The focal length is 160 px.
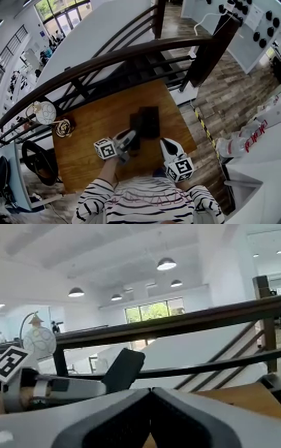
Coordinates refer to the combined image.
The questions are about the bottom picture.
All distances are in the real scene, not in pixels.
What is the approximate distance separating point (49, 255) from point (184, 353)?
516.3cm

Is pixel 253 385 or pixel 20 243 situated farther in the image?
pixel 20 243

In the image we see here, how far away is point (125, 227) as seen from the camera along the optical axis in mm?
3738

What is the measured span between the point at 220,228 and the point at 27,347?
3024mm

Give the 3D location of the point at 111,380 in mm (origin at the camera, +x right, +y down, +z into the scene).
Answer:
(-45, 68, 236)

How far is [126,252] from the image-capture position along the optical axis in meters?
5.04

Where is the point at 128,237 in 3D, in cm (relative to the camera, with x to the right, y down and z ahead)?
(-40.7, -300.1, 423.6)

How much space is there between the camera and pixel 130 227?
3757 mm

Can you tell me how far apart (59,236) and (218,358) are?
486.0 cm

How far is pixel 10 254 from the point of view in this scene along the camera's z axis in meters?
3.79

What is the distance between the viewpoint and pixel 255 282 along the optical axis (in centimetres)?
160.7

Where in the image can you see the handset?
(122, 368)

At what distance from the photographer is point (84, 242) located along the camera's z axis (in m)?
4.10

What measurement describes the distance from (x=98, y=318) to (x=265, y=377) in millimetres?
5998

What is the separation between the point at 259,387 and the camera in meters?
0.45

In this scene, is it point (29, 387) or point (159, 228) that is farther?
point (159, 228)

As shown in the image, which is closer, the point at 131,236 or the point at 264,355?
the point at 264,355

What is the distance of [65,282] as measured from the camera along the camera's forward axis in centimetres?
590.6
